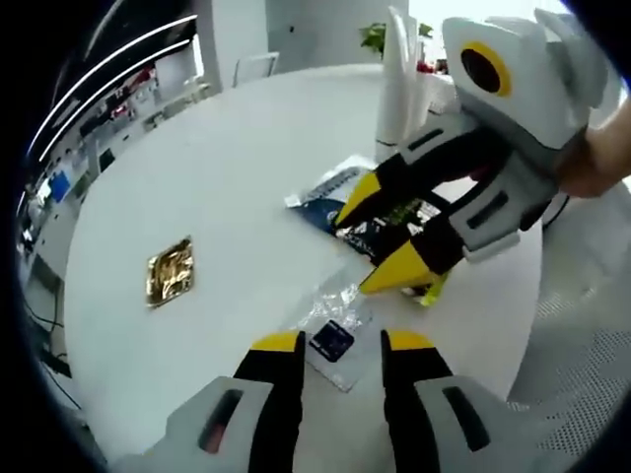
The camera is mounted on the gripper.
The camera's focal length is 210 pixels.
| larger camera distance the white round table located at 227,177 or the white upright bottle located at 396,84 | The white round table |
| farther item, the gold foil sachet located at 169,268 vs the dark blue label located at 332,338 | The gold foil sachet |
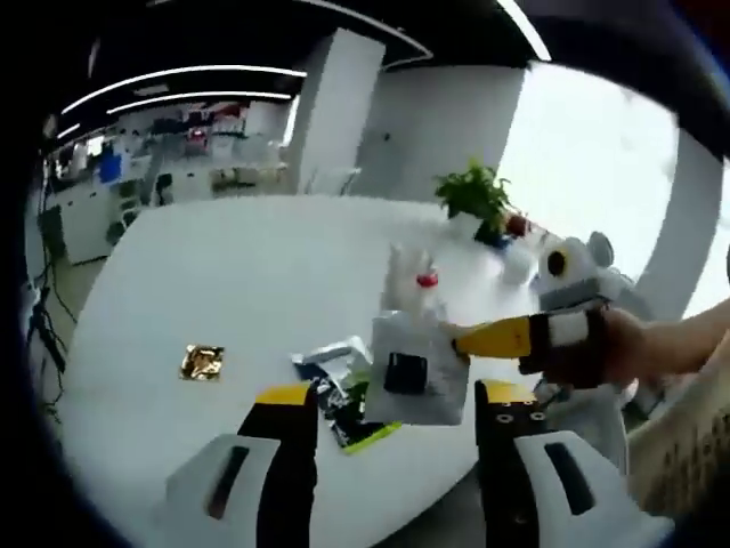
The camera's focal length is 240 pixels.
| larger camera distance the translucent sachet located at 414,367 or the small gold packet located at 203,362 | The small gold packet |
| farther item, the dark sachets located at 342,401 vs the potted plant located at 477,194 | The potted plant |
